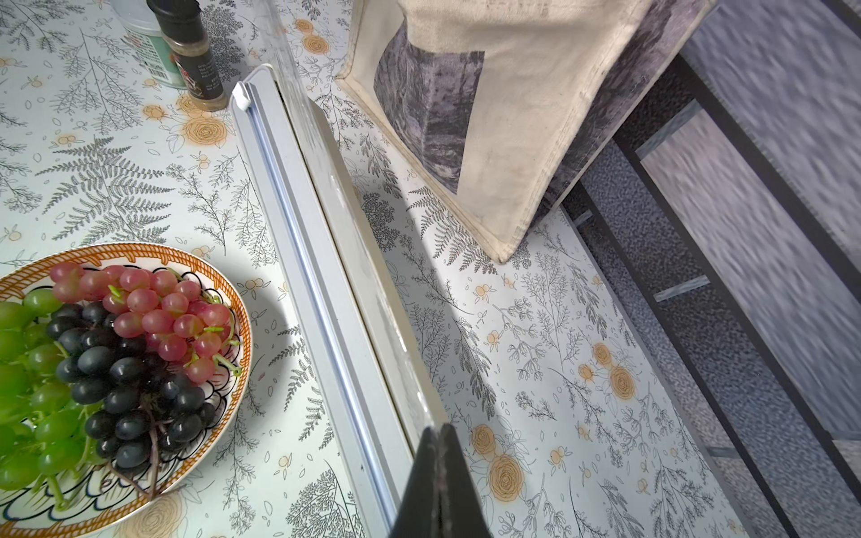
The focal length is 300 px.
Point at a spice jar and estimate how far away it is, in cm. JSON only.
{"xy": [186, 47], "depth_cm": 31.5}
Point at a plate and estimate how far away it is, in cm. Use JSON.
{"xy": [109, 499], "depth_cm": 21.8}
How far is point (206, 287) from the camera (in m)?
0.285
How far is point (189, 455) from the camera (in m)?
0.233
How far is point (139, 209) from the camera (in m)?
0.318
